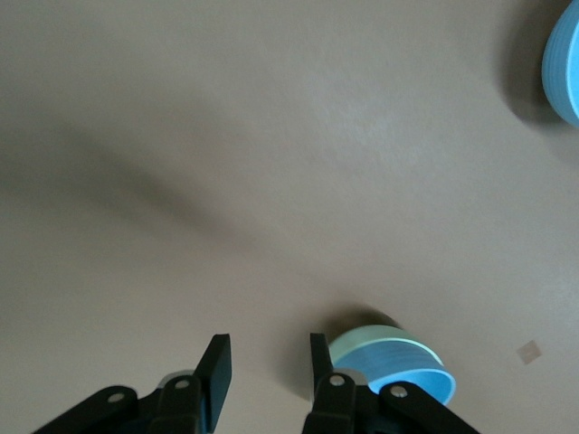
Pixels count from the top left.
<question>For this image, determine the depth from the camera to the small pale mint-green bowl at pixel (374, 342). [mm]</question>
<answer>Estimated at 318 millimeters.</answer>
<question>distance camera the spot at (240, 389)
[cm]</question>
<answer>It's roughly 38.5 centimeters from the lens.</answer>
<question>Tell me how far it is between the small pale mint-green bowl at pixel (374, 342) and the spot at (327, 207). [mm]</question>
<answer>Somewhere around 130 millimeters.</answer>
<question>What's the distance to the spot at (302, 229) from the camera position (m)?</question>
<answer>It's about 0.331 meters away.</answer>
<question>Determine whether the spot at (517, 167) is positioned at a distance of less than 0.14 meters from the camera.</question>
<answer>nope</answer>
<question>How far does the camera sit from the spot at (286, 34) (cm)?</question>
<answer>Estimated at 27.6 centimeters.</answer>
